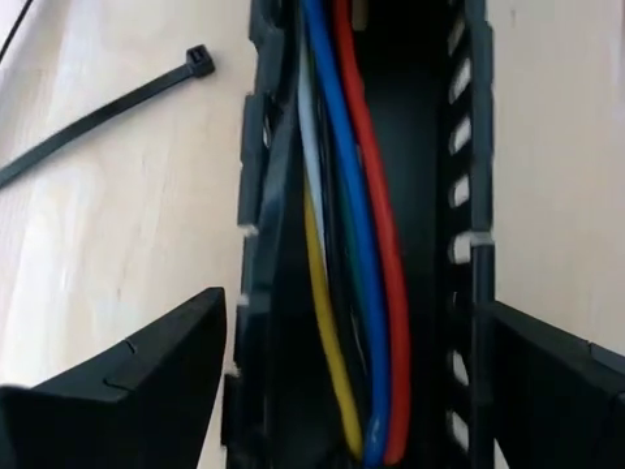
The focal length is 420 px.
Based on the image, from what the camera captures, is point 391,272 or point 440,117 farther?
point 440,117

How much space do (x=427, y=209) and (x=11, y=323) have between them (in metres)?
0.13

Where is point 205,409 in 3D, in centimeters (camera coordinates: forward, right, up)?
(8.7, -2.2, -3.6)

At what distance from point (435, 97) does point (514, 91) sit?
2.6 cm

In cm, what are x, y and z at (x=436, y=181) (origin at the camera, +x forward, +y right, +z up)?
(12.1, 3.5, 1.5)

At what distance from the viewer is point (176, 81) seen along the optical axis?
0.13 m

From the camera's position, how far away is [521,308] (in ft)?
0.40

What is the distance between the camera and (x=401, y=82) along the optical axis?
0.13 metres

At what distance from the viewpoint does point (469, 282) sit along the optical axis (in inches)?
3.77

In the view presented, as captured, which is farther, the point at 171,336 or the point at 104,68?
the point at 104,68

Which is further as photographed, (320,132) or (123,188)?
(123,188)

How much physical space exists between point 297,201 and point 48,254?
0.08m

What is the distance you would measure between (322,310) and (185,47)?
9.7 cm

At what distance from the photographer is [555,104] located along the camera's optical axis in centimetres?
12.7

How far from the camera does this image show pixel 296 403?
0.375 ft

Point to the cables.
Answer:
[360, 198]

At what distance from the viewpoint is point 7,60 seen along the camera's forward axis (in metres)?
0.14

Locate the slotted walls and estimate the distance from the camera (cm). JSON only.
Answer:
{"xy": [469, 155], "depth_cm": 10.0}

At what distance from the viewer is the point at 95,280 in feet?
0.43
